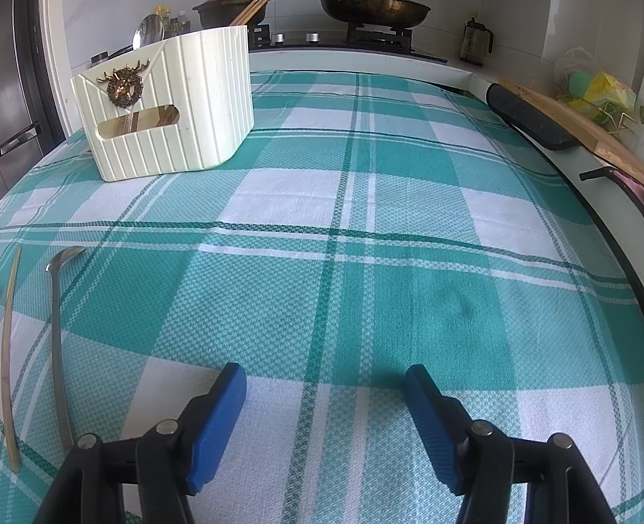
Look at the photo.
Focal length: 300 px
For the holder seen at (x=169, y=109) versus pixel (x=452, y=522), closer to the camera is pixel (x=452, y=522).
Of pixel (x=200, y=382) and pixel (x=406, y=224), the one nearer the lens is pixel (x=200, y=382).
The camera depth at pixel (x=392, y=237) is 18 cm.
Measured point to point, pixel (x=452, y=522) and the holder seen at (x=169, y=109) are 31 cm apart.
The distance from the camera to pixel (x=71, y=328) is 13 cm.
